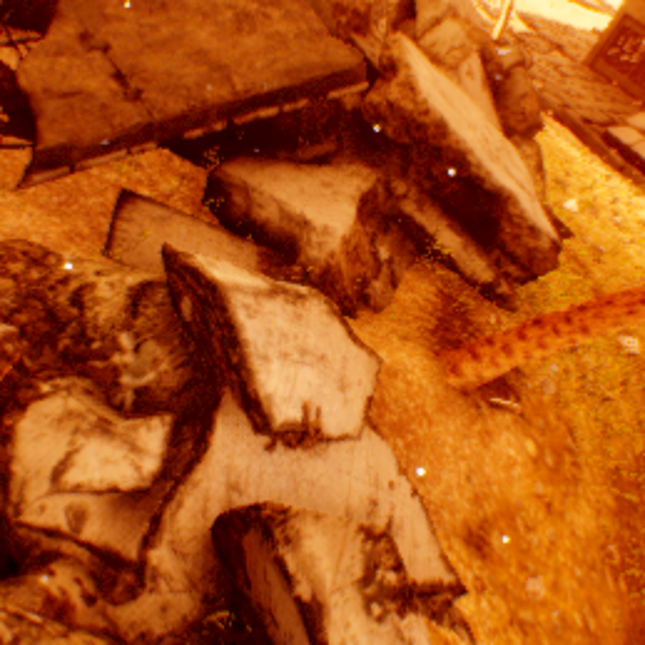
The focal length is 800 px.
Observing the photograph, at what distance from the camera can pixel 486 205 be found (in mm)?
9954

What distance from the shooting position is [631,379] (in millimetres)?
12346

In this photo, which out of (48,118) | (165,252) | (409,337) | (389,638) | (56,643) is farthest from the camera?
(409,337)

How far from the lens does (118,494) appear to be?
507cm

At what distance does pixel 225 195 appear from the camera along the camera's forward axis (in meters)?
8.64

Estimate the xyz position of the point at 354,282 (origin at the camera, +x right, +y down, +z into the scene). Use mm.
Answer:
(333, -442, 8574)

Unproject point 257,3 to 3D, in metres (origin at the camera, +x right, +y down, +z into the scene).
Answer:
(-0.75, -3.65, 8.98)

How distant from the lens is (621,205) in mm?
17531

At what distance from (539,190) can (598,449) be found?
5295 millimetres

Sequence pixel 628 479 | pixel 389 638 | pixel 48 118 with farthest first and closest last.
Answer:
pixel 628 479
pixel 48 118
pixel 389 638

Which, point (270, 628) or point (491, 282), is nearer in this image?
point (270, 628)

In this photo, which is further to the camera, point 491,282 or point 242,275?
point 491,282

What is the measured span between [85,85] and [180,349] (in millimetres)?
3280

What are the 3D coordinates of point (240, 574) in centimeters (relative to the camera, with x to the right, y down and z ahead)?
(-51, 153, 491)

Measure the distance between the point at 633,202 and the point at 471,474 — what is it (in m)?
12.1

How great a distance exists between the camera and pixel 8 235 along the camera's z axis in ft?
22.9

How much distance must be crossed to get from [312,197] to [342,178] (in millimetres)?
812

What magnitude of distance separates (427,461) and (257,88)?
4.08 meters

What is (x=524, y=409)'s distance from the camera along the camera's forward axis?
9.48 meters

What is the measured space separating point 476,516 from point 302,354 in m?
3.16

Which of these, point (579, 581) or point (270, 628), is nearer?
point (270, 628)

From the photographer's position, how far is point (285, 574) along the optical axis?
4.40 metres

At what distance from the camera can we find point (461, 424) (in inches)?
332
